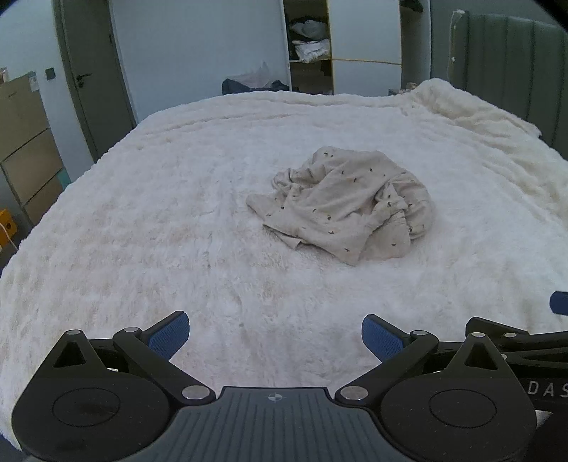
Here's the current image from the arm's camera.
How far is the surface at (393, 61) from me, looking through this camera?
1558 millimeters.
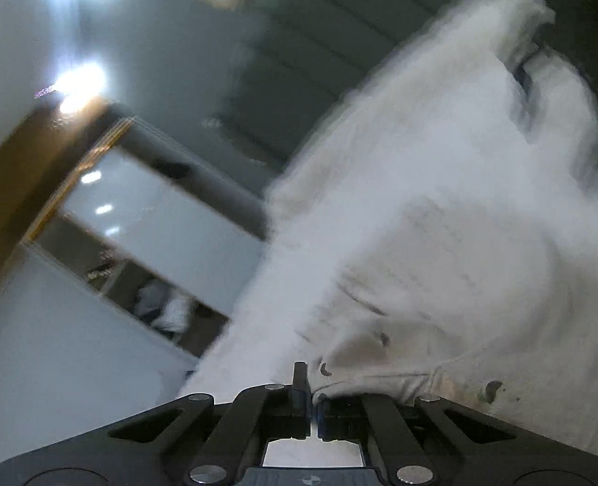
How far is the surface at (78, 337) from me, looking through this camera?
1986 millimeters.
